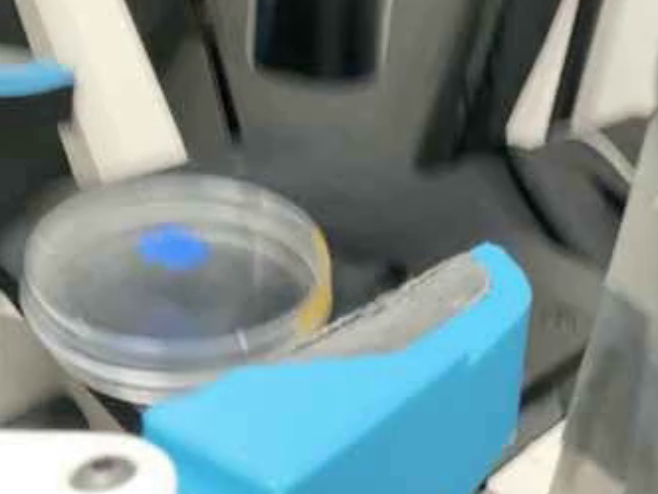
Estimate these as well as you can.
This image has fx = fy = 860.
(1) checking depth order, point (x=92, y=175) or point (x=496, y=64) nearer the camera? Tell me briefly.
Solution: It looks like point (x=92, y=175) is nearer.
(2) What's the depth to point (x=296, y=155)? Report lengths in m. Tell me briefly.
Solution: About 0.397 m from the camera.
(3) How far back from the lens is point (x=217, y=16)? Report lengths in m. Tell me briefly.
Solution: About 0.712 m from the camera.
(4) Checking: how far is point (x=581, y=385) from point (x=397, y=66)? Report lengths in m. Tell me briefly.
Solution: Best guess: 0.903 m.
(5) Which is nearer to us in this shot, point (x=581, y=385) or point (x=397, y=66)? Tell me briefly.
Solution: Point (x=581, y=385).
